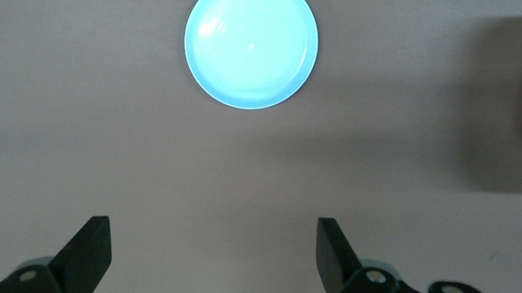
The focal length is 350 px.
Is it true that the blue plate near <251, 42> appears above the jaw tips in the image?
yes

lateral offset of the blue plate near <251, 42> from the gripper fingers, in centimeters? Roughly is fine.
right 3cm

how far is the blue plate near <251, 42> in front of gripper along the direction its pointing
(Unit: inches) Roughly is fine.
14in

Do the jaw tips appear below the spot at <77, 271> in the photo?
no

